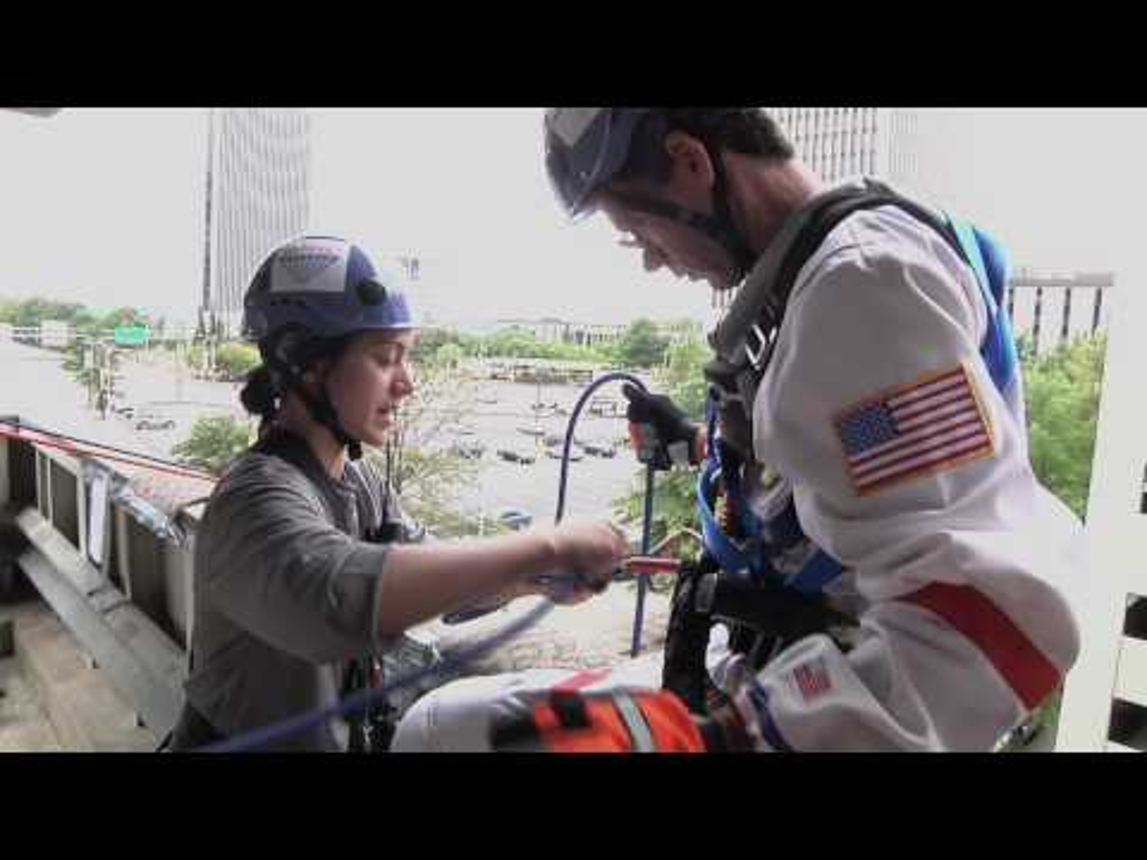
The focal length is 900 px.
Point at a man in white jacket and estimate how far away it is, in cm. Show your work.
Location: (849, 433)
Edge pixels: (691, 108), (997, 739)
Apparent size = √((997 − 691)² + (739 − 108)²) = 701 px
Physical size ≈ 79.5 cm
Distance from the camera = focal length × physical size ÷ apparent size = 900 × 79.5 ÷ 701 = 102.1 cm
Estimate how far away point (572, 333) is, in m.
2.269
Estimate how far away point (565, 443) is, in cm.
203.5
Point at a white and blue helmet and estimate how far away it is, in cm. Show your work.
Location: (323, 292)
Edge pixels: (247, 290), (405, 295)
Apparent size = √((405 − 247)² + (295 − 290)²) = 158 px
Physical size ≈ 29.5 cm
Distance from the camera = focal length × physical size ÷ apparent size = 900 × 29.5 ÷ 158 = 168.0 cm
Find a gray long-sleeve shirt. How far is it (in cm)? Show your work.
Location: (285, 591)
Edge pixels: (259, 725), (309, 450)
Apparent size = √((309 − 259)² + (725 − 450)²) = 280 px
Physical size ≈ 43.5 cm
Distance from the camera = focal length × physical size ÷ apparent size = 900 × 43.5 ÷ 280 = 139.8 cm
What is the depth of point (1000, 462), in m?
1.009
